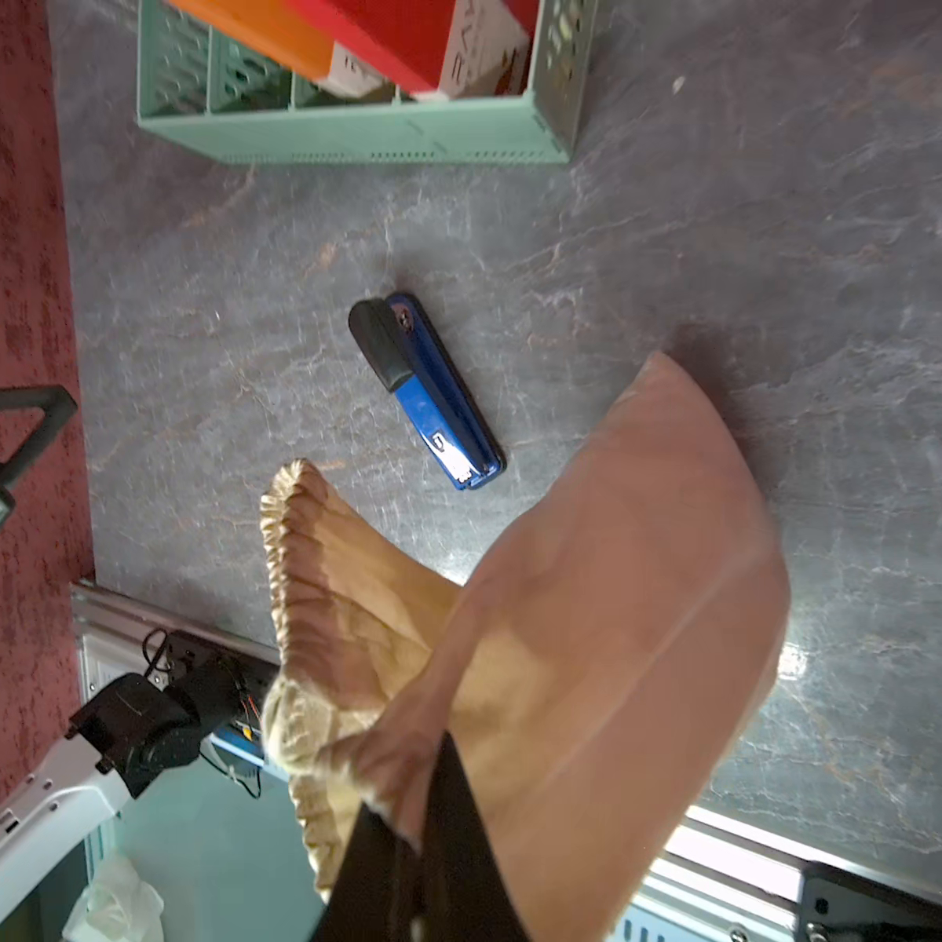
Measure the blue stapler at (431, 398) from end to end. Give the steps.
Actual size ~ 14.4 cm
Edges: (374, 299), (481, 485)
Apparent size = sqrt((481 - 374)**2 + (485 - 299)**2) = 215 px
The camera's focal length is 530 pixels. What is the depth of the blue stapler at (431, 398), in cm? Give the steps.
Depth = focal length * actual size / apparent size = 530 * 14.4 / 215 = 35.5 cm
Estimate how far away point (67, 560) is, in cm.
72.6
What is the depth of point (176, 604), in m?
0.618
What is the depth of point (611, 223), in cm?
34.1
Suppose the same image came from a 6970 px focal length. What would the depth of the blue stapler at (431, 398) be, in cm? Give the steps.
Depth = focal length * actual size / apparent size = 6970 * 14.4 / 215 = 466.8 cm
